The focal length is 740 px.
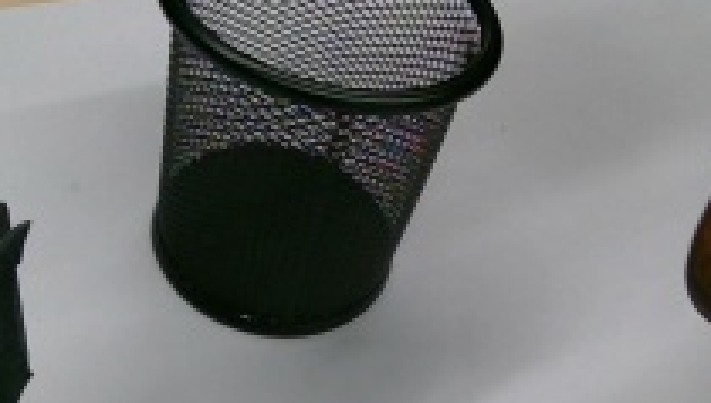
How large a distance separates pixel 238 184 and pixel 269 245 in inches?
0.85

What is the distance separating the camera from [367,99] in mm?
163

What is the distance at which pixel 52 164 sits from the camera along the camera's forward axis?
0.256 meters

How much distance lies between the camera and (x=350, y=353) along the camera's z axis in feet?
0.761

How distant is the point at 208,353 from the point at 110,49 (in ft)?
0.502

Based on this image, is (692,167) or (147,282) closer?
(147,282)

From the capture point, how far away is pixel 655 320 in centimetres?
27.6

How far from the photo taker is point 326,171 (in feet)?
0.591

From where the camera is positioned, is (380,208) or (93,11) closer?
(380,208)

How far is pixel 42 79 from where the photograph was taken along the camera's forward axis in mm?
285

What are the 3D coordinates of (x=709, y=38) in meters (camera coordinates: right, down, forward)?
(0.211, -0.097, 0.449)

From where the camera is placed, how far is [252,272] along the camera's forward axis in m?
0.213

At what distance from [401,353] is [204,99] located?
10.7 centimetres

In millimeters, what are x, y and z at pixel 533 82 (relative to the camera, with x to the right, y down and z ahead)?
(87, -58, 367)

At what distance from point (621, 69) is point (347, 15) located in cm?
22.2

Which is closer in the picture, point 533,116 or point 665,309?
point 665,309

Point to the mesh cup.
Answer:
[316,130]

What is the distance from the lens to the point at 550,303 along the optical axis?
269 mm
